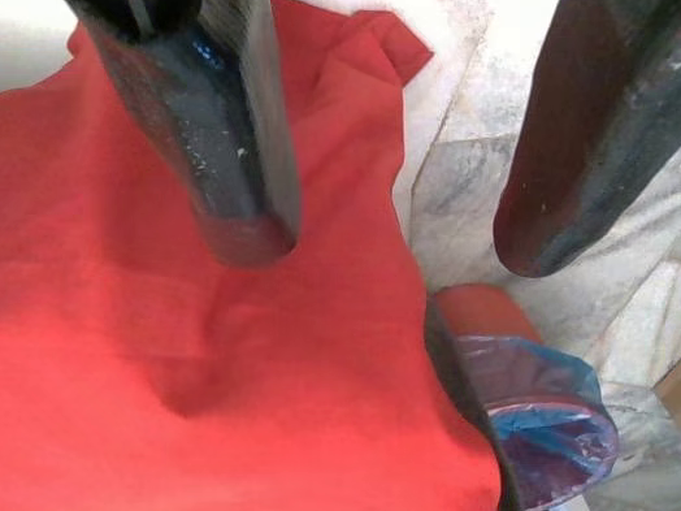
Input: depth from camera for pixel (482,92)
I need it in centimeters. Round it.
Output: Roughly 62 cm.
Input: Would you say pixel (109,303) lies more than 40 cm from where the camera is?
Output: No.
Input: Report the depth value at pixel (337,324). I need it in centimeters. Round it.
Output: The depth is 24 cm.
